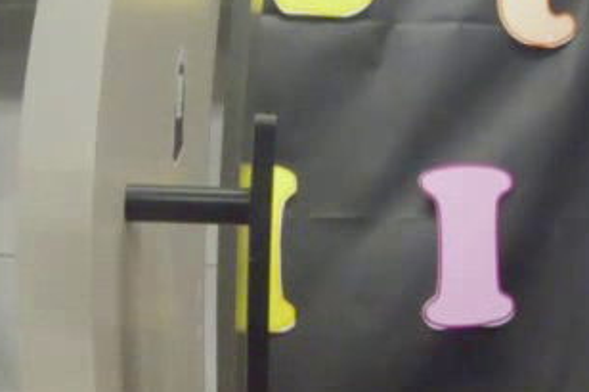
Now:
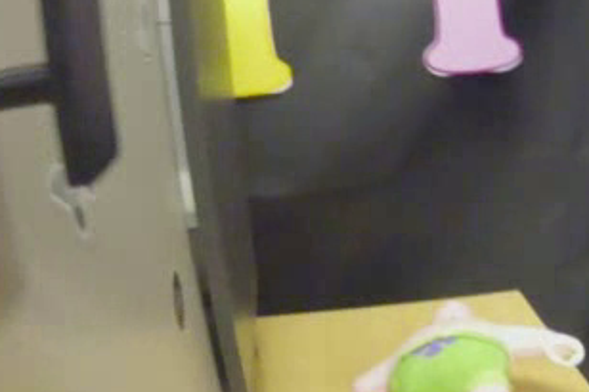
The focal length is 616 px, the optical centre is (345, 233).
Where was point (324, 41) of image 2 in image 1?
[329, 288]
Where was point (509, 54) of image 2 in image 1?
[503, 309]
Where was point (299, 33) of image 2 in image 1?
[307, 278]
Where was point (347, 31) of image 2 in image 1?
[353, 279]
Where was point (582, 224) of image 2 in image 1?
out of view
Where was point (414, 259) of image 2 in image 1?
out of view
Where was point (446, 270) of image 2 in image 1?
out of view
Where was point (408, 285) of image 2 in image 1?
out of view
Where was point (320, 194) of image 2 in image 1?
out of view
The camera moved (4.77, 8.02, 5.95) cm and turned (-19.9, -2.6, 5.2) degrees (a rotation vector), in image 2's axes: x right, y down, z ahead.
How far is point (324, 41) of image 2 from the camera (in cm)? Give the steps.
Match in image 1: (329, 288)
Lens distortion: too large to triangulate
Estimated depth ≈ 91.1 cm
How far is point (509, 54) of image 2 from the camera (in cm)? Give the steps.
Match in image 1: (503, 309)
Lens distortion: too large to triangulate
Estimated depth ≈ 93.2 cm
